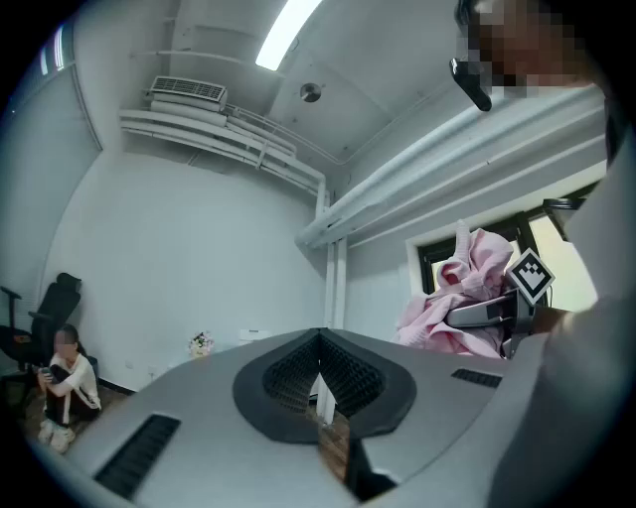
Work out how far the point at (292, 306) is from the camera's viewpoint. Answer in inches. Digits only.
66.7
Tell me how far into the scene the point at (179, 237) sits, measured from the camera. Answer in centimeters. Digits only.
119.7
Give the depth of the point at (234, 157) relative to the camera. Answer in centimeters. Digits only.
143.4
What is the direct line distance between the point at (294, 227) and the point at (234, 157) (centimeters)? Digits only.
115.7
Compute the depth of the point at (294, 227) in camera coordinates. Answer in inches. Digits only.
77.5
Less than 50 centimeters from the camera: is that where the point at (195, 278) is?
nope
